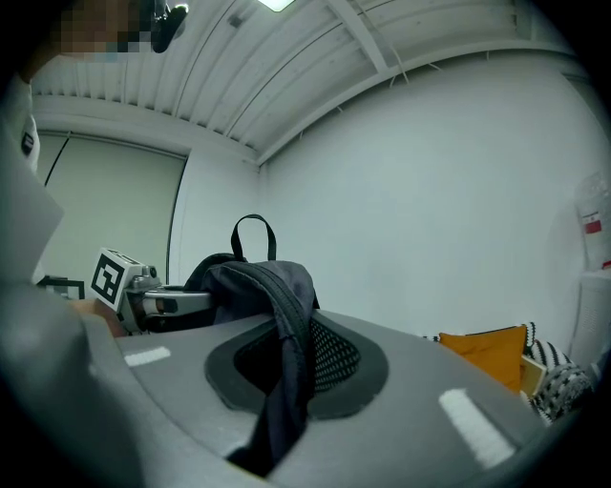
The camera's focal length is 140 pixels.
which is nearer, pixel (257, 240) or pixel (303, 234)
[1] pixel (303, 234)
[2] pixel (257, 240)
[1] pixel (303, 234)
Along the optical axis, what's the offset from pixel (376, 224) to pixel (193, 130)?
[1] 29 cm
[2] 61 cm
[1] 29 cm
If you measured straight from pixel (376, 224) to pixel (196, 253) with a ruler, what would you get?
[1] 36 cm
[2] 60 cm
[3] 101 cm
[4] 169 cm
[4] 169 cm
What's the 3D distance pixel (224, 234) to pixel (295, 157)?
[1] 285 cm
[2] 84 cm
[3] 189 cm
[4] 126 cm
[4] 126 cm
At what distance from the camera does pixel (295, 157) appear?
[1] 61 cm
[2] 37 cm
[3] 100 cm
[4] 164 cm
[4] 164 cm
